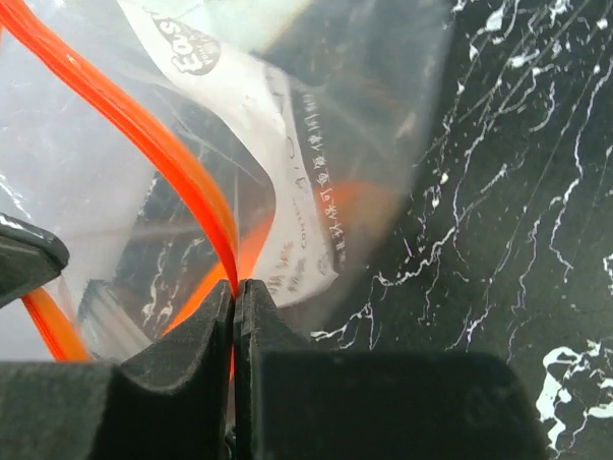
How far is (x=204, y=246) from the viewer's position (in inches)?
21.77

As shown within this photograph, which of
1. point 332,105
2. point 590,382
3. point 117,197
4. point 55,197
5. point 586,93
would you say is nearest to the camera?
point 590,382

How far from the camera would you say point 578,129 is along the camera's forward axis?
1.119 feet

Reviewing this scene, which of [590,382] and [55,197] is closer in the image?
[590,382]

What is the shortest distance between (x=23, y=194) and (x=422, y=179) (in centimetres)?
52.3

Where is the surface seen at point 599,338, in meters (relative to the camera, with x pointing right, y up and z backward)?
(0.188, -0.070, -0.302)

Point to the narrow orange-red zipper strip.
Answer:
(134, 121)

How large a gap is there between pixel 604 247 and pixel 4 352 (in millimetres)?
752

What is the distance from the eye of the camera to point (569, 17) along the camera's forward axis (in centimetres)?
36.4

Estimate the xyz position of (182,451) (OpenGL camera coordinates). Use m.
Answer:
(-0.017, -0.030, -0.058)

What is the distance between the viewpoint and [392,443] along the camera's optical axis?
0.030 meters

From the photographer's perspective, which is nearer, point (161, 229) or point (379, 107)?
point (379, 107)

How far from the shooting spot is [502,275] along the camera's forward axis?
345 millimetres

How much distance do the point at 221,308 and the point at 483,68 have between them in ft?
1.204

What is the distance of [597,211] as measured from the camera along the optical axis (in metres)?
0.322

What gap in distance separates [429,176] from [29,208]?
1.743ft

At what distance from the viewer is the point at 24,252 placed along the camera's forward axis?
153mm

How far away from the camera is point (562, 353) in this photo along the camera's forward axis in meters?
0.311
